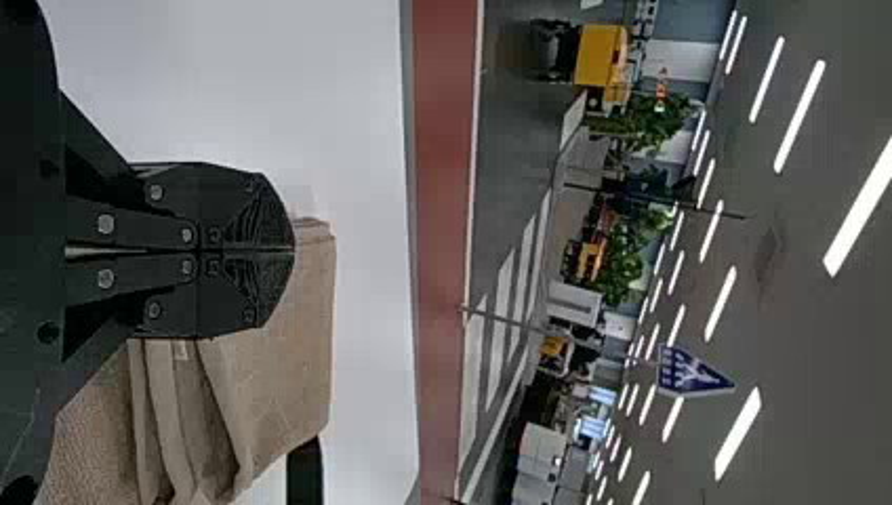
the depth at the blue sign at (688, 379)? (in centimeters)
Roughly 310.3 centimeters.
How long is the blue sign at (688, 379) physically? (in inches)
Roughly 18.9 inches.
